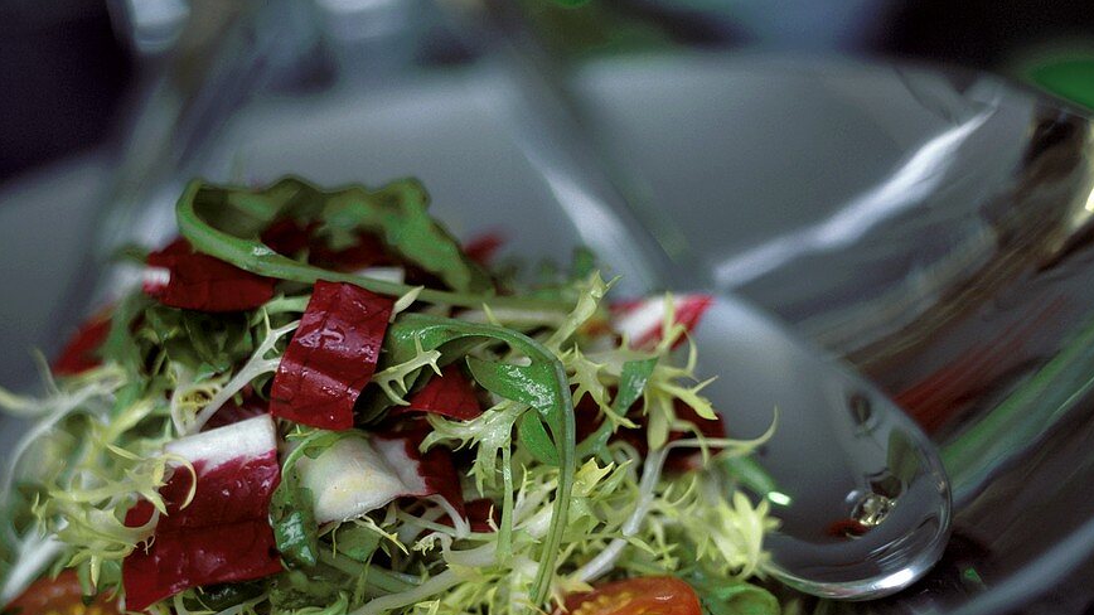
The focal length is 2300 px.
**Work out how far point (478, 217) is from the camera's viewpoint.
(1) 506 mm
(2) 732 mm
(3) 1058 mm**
1

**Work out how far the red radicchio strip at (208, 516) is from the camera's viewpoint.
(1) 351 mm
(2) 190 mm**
1

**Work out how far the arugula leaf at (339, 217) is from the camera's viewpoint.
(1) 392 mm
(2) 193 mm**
1

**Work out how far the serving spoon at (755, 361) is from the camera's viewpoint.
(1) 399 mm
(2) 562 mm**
1

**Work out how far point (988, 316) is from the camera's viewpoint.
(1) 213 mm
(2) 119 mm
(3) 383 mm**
3

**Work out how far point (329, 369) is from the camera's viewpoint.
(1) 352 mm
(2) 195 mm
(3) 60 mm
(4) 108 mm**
1

